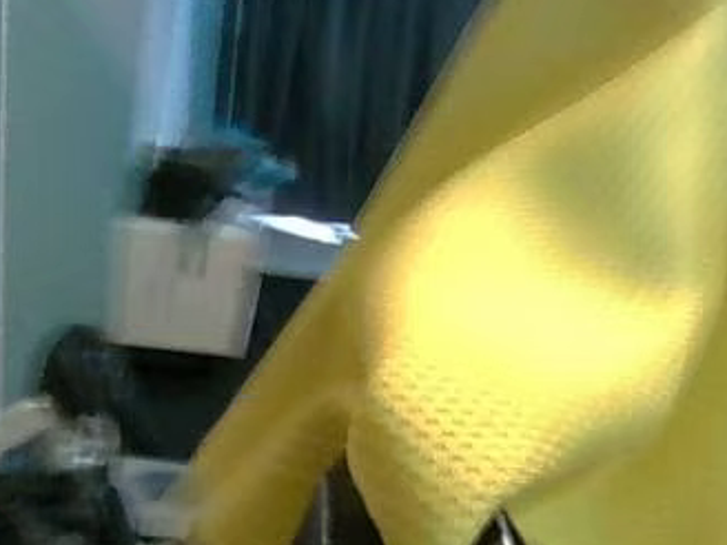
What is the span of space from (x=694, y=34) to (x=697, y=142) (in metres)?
0.012

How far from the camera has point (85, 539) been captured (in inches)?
40.24

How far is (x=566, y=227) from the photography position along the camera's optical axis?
0.323 feet

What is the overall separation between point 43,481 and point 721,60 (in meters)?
1.020

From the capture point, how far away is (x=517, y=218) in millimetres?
97

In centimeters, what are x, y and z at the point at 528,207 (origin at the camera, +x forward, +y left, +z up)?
(9.8, -1.7, 0.7)

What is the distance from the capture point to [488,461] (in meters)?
0.075

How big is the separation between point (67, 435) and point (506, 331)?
3.343 feet

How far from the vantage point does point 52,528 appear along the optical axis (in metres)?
0.982

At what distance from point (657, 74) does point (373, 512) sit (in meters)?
0.058

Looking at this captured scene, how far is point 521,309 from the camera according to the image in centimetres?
8.9

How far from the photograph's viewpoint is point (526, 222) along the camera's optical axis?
9.7cm

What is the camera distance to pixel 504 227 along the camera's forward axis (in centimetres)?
9.6

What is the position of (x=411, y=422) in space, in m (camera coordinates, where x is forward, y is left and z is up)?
(0.075, -0.004, -0.013)

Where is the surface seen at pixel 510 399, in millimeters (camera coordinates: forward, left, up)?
(79, -13, -11)

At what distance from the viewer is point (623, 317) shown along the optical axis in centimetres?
9.5
